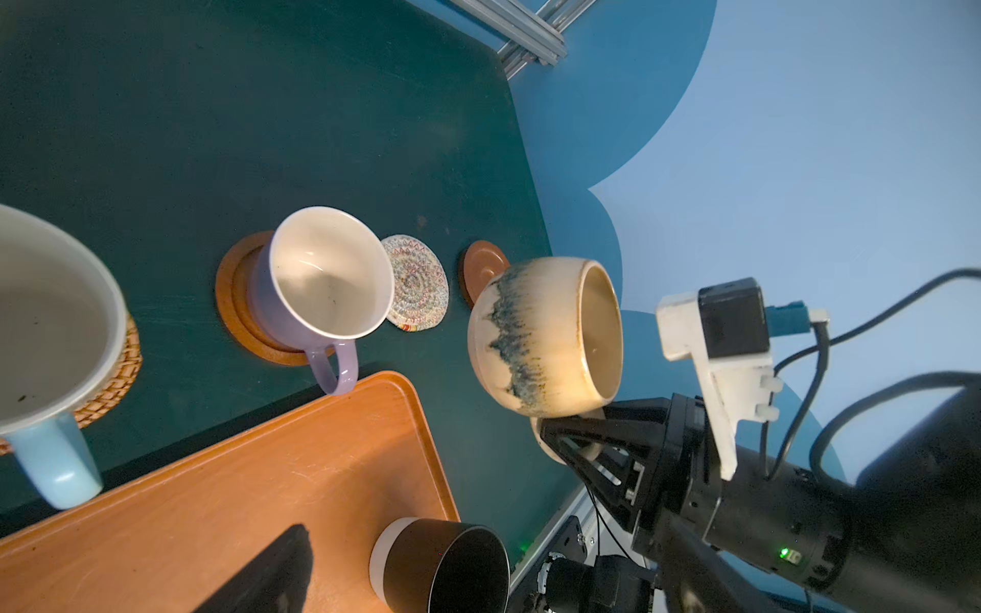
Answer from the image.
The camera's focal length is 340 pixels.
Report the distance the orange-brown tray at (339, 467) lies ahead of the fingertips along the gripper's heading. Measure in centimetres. 16.3 cm
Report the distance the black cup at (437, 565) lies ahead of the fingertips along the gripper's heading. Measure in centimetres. 9.4 cm
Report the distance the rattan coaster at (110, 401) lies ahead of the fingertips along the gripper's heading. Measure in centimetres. 11.3 cm
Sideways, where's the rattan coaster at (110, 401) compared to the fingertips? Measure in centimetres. left: 22.8 cm
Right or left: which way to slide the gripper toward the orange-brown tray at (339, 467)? left
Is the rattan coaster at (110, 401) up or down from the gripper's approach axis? down
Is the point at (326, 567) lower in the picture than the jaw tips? yes
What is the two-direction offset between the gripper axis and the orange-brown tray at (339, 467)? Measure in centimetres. left: 12.5 cm, then down: 14.4 cm
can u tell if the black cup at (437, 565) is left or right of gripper left
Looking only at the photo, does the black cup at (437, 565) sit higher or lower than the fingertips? lower
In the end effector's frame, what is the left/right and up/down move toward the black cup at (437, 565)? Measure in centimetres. left: 3.2 cm, then down: 16.5 cm
